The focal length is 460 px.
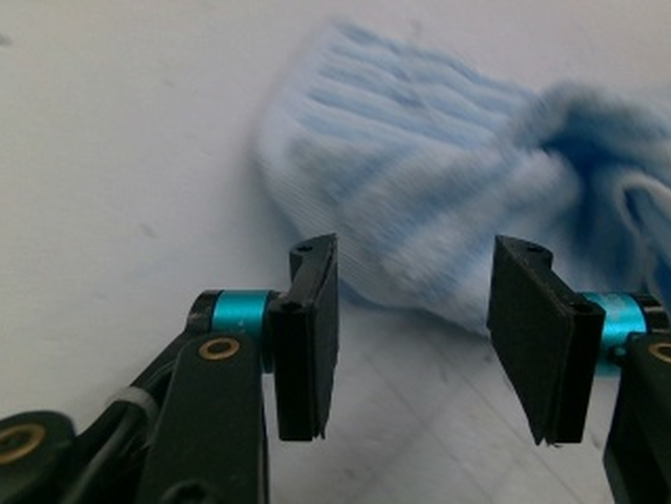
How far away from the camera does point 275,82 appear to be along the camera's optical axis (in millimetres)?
195

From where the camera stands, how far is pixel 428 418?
122mm

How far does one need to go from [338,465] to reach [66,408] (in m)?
0.064

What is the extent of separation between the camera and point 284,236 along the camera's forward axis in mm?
148

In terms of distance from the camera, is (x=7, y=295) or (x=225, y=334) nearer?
(x=225, y=334)

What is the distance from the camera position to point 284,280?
0.139 metres

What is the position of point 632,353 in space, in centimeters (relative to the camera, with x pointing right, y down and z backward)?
(4.5, 1.5, -6.5)

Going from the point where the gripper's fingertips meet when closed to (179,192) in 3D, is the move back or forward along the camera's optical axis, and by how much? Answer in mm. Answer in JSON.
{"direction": "forward", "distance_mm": 38}

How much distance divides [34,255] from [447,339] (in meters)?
0.118

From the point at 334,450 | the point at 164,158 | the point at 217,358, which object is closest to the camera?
the point at 217,358

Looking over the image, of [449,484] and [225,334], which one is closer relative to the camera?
[225,334]

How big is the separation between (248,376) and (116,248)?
0.088m

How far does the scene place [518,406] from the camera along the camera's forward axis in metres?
0.130

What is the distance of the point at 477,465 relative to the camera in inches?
4.62

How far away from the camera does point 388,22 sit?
24.9 cm

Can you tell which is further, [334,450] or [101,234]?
[101,234]

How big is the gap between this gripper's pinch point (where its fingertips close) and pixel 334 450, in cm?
4.6

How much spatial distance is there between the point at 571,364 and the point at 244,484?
0.169 ft

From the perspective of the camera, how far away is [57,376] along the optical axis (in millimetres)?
111

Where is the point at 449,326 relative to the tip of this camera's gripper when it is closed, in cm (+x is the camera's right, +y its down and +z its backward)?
(1.8, 1.6, -2.9)

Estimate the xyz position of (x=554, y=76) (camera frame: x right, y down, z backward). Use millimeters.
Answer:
(129, -103, -258)

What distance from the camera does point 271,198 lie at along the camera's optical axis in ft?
0.514

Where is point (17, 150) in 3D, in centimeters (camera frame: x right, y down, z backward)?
(-9.7, -3.1, -14.7)

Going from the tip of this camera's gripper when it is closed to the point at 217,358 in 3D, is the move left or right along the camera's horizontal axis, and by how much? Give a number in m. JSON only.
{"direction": "left", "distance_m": 0.036}

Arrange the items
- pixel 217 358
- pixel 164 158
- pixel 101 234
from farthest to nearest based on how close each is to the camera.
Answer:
1. pixel 164 158
2. pixel 101 234
3. pixel 217 358

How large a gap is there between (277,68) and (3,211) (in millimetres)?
118

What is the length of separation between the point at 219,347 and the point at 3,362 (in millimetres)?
71
